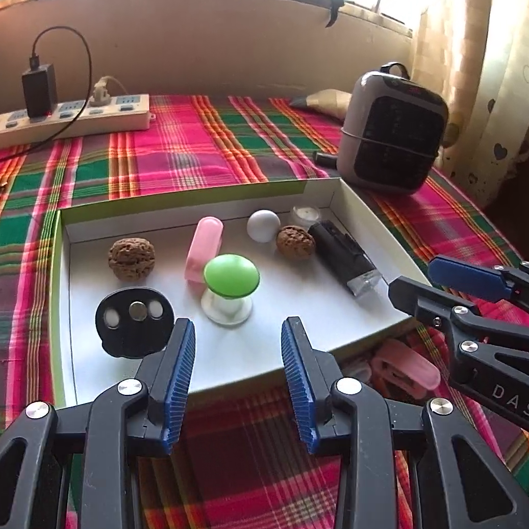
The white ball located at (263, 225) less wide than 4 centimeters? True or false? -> True
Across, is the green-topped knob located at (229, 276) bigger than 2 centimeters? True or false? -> True
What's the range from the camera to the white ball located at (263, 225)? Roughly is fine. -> 24 centimeters from the camera.
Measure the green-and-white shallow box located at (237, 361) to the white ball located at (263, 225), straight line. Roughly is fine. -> Best guess: 11 centimeters.
